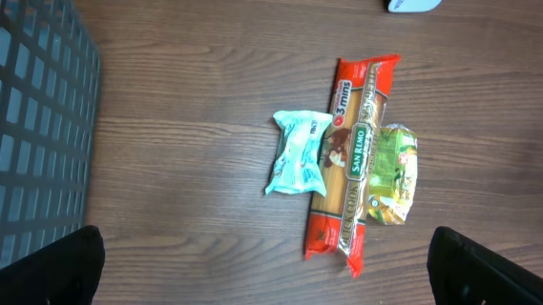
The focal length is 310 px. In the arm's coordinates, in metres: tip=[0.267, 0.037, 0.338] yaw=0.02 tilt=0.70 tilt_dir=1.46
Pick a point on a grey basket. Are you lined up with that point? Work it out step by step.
Grey basket: pixel (27, 60)
Going straight down, the gripper lands at: (232, 215)
Error right in the picture ≈ -0.178 m
Error up in the picture ≈ 0.129 m
Picture right, in the arm's axes = (cos(yaw), sin(yaw)) = (cos(0.02), sin(0.02)) = (1.000, 0.020)
Picture up, in the arm's axes = (-sin(yaw), cos(yaw)) = (-0.020, 1.000)
Move = error right × picture right + error up × picture up = -0.178 × (1.000, 0.020) + 0.129 × (-0.020, 1.000) = (-0.181, 0.125) m
New position = tip + move = (0.267, 0.037) + (-0.181, 0.125) = (0.086, 0.162) m
Length of the move = √((-0.181)² + 0.125²) = 0.220 m
Lined up (within 0.02 m)? 0.220 ≥ 0.02, so no
